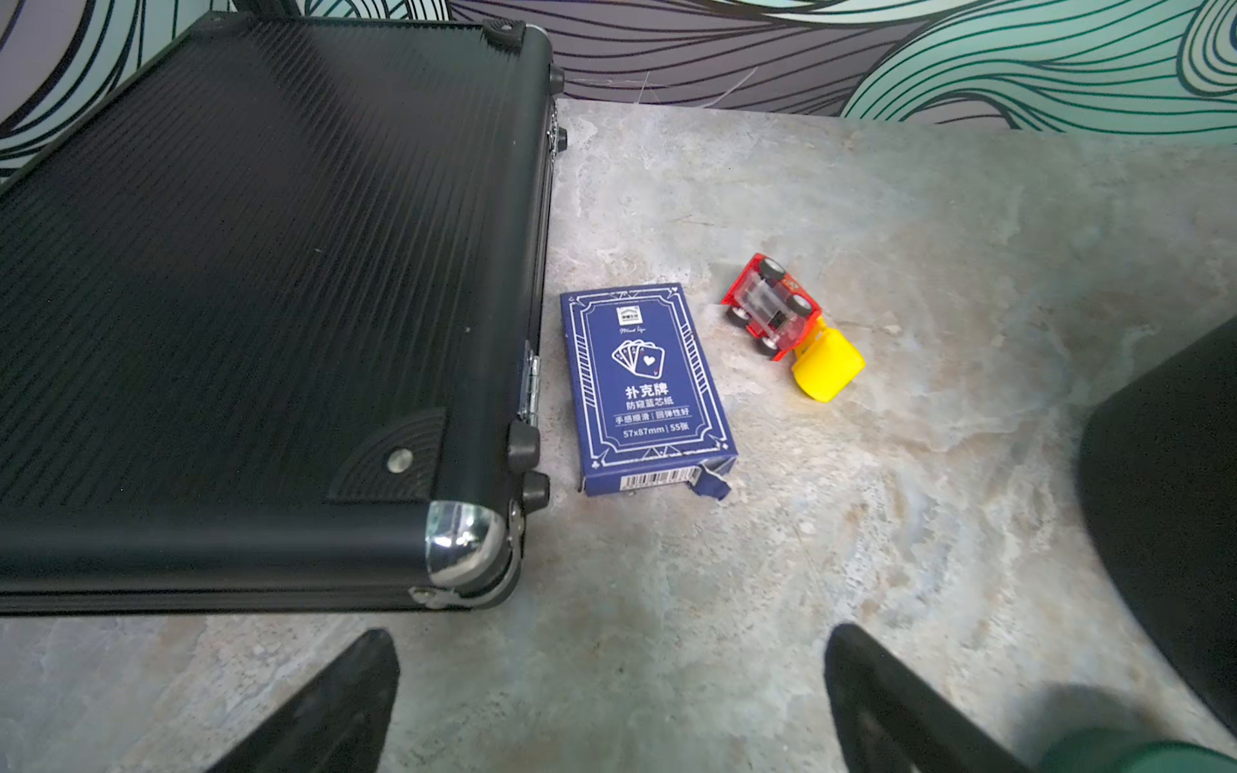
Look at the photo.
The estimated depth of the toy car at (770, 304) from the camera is 20 centimetres.
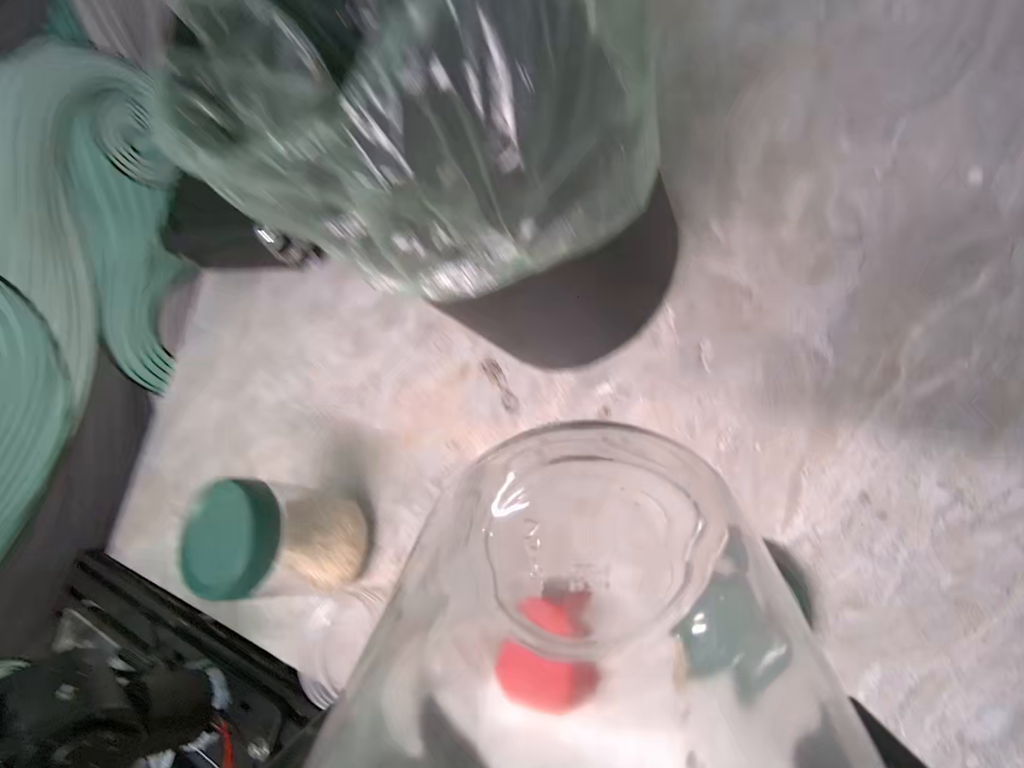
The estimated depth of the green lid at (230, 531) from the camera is 35 centimetres.
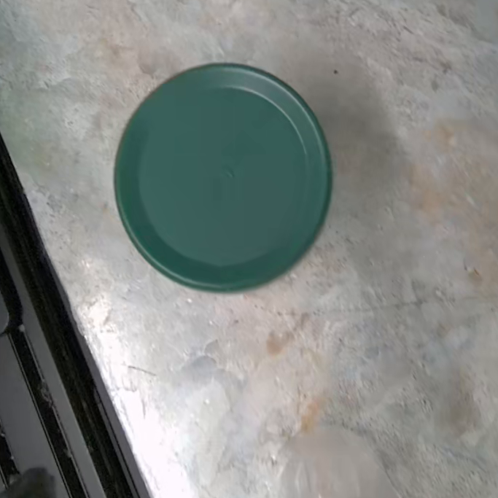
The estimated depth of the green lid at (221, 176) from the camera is 18 centimetres.
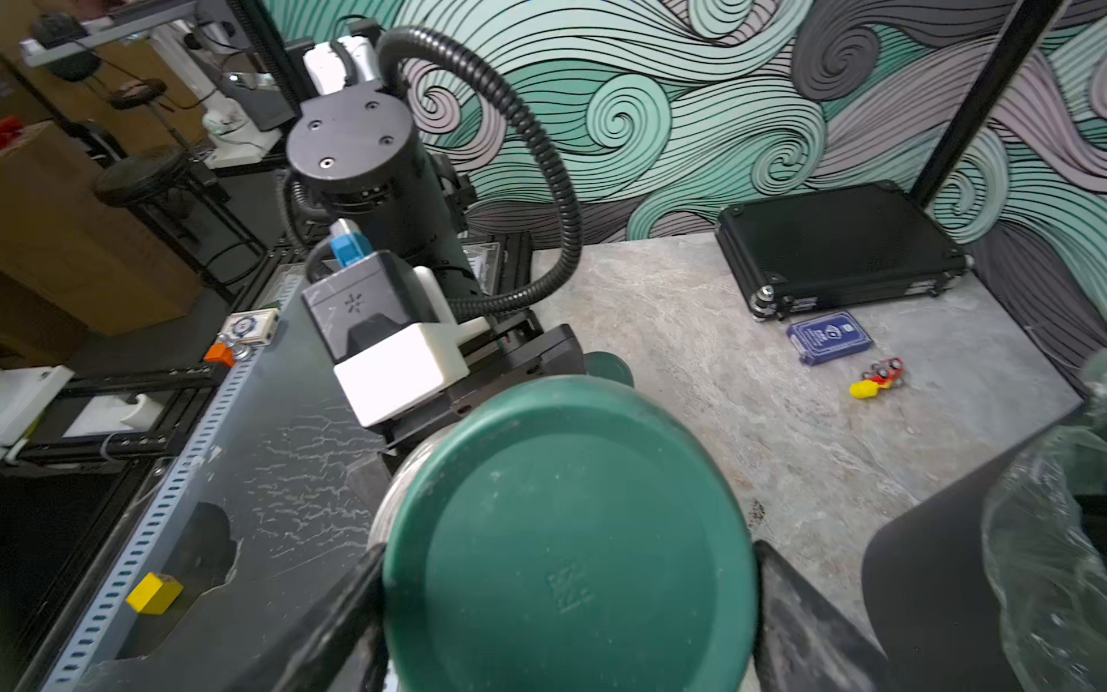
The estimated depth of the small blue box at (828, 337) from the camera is 55 centimetres.
